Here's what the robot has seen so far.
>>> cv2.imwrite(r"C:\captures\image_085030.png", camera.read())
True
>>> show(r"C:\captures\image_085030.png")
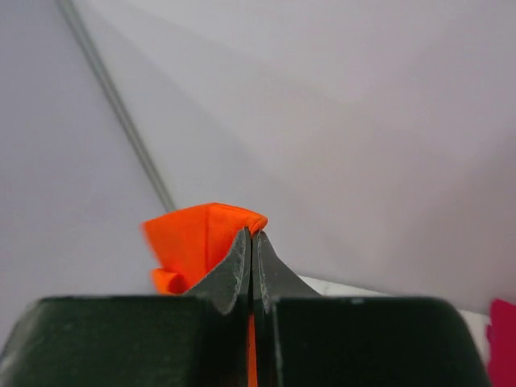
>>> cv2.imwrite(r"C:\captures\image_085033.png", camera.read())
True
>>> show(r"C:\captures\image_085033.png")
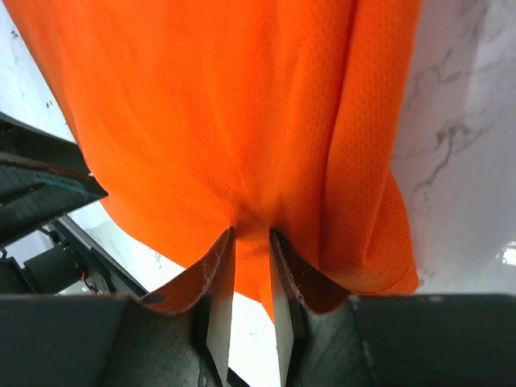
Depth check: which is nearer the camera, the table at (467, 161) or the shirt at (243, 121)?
the table

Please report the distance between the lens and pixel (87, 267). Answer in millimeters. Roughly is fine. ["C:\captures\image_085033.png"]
Pixel (87, 267) sits about 453 mm away.

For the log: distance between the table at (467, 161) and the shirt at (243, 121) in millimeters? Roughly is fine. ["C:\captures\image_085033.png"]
approx 77 mm

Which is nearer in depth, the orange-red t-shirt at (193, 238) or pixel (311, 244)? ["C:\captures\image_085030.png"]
The orange-red t-shirt at (193, 238), by the look of it.

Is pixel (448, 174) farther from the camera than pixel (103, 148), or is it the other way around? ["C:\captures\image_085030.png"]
Pixel (103, 148) is deeper.

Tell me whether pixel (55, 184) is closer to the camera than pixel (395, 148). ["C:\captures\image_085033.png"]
no

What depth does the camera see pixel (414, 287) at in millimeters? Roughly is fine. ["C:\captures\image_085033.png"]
114 mm from the camera.

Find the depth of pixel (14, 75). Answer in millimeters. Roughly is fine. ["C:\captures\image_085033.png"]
334 mm, roughly.

